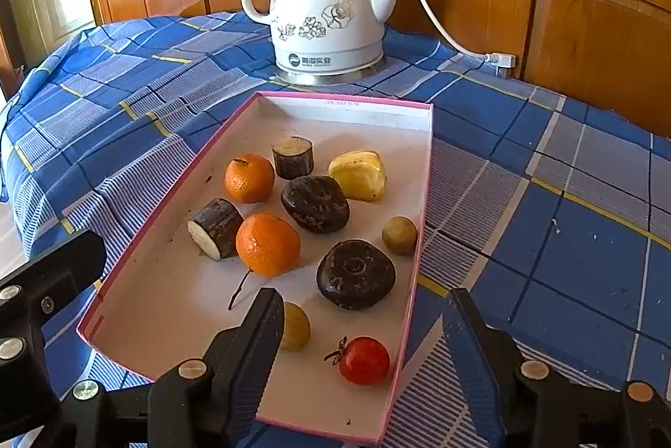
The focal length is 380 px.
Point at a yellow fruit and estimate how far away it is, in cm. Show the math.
Location: (359, 173)
Opposite edges: (352, 150), (362, 200)
Size in pixels = √((362 - 352)² + (200 - 150)²) = 51 px
Actual size ≈ 4.0 cm
Depth = focal length × actual size / size in pixels = 380 × 4.0 / 51 = 29.8 cm
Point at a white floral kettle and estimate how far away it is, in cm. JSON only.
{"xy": [327, 10], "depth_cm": 40.7}
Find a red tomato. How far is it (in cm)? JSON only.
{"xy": [364, 359], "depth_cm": 17.8}
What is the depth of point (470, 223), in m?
0.287
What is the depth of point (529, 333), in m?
0.215
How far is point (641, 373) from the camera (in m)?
0.182
